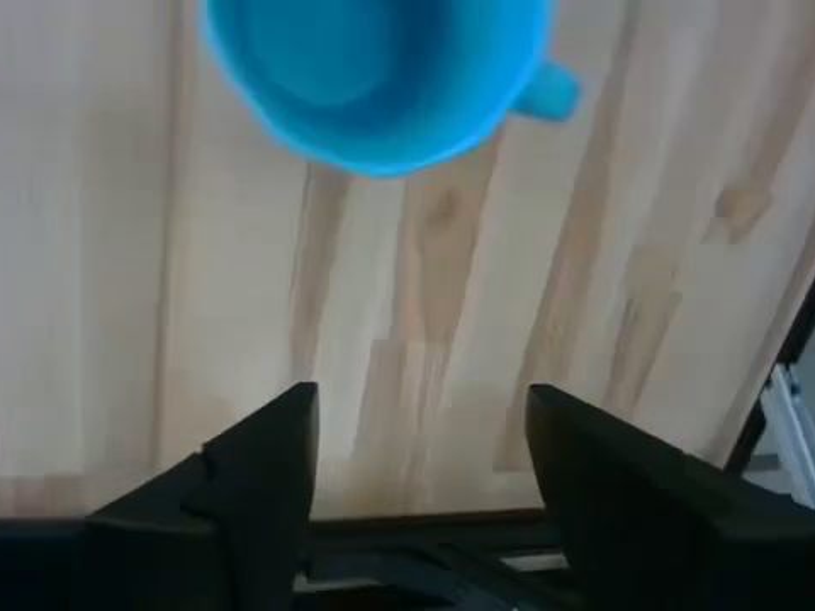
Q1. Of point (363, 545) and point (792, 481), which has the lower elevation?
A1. point (363, 545)

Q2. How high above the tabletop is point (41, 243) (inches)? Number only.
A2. 0.0

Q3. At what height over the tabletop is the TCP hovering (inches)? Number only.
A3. 5.9

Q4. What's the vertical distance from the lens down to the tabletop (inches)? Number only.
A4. 9.3

